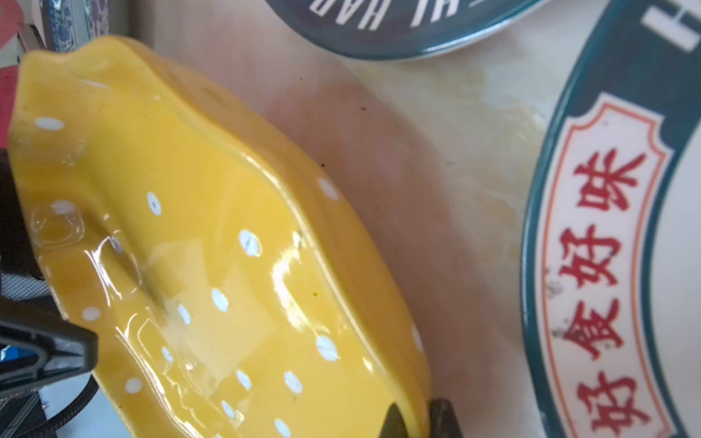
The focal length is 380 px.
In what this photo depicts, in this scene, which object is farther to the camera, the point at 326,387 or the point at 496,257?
the point at 326,387

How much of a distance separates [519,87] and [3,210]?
23.3 cm

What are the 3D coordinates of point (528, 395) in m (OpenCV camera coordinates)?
(0.051, 0.047, 0.102)

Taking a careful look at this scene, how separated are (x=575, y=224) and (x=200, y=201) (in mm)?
134

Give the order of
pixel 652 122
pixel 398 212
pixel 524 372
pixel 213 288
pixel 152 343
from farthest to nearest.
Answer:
pixel 152 343
pixel 213 288
pixel 398 212
pixel 524 372
pixel 652 122

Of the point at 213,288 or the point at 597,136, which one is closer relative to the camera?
the point at 597,136

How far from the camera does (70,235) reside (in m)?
0.20

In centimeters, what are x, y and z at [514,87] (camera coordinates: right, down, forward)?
(4.4, -3.3, 9.4)

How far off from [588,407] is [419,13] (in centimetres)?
10.0

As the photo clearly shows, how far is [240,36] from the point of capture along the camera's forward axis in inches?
7.13

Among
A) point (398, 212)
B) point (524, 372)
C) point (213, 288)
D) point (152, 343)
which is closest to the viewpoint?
point (524, 372)

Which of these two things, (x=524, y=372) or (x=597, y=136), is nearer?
(x=597, y=136)

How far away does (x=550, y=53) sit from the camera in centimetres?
8.6

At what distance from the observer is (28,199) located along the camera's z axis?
0.636 ft

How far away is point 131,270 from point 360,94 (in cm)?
14.0

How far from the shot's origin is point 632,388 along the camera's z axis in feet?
0.25

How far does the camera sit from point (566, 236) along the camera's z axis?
76 millimetres

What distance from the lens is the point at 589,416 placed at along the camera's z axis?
78 millimetres

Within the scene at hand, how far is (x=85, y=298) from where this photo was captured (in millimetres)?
199

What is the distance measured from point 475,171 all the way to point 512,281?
0.03m

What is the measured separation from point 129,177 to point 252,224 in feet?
0.24

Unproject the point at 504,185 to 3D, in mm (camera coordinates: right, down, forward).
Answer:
(43, -9, 98)

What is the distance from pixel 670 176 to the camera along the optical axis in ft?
0.21
